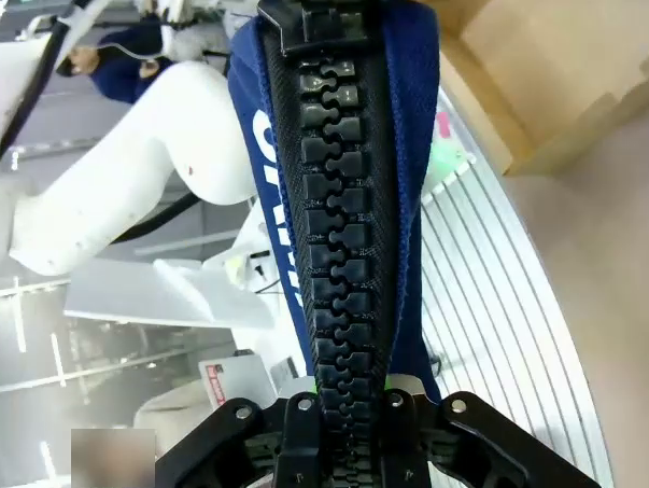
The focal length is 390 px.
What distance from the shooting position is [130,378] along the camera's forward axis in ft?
8.214

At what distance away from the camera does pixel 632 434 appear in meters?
0.249

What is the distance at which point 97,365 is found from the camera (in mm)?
2430

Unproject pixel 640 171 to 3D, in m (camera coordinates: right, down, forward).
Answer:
(0.252, -0.061, 0.237)

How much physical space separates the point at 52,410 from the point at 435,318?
2.850 metres

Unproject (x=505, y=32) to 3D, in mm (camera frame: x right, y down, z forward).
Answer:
(174, -207, 316)

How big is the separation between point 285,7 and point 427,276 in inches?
24.26

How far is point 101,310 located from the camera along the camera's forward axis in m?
0.531

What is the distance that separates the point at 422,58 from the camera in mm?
76

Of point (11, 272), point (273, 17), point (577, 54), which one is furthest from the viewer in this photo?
point (11, 272)

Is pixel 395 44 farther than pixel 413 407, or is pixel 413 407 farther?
pixel 413 407

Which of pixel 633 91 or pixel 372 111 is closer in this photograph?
pixel 372 111

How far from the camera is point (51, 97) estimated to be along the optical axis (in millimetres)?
2859

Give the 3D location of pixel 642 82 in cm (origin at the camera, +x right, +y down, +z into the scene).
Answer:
(19.6, -10.3, 17.1)

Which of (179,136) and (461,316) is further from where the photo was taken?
(461,316)

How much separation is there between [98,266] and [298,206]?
0.752 metres

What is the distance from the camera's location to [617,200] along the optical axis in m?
0.260

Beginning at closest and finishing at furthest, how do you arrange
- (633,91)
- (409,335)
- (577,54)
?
(409,335) → (633,91) → (577,54)

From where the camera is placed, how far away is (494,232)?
0.526m

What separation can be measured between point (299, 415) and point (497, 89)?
0.356 meters

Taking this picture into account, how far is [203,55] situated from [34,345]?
239.7cm

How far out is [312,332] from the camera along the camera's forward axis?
9.0cm

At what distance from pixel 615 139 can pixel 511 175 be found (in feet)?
0.340
